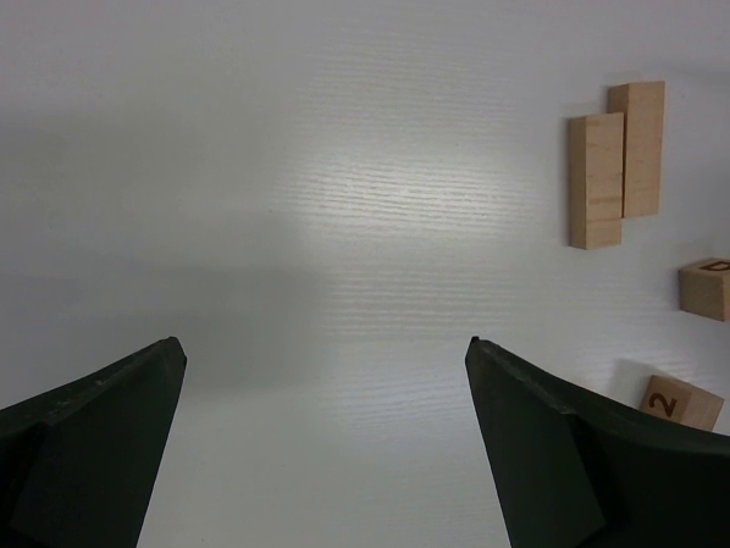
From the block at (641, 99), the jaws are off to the left as seen in the photo.
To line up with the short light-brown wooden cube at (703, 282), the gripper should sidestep right.
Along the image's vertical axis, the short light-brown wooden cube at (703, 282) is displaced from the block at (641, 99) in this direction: down.
